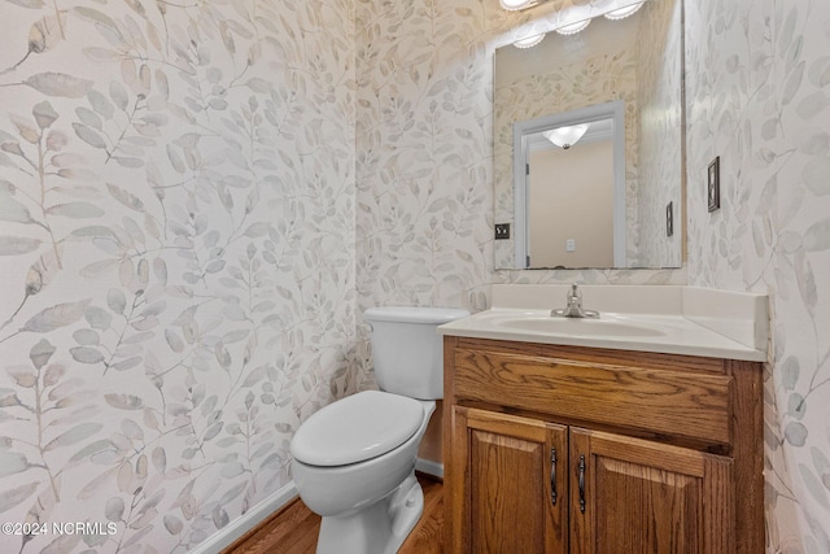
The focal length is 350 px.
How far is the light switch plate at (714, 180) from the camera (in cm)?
92.1
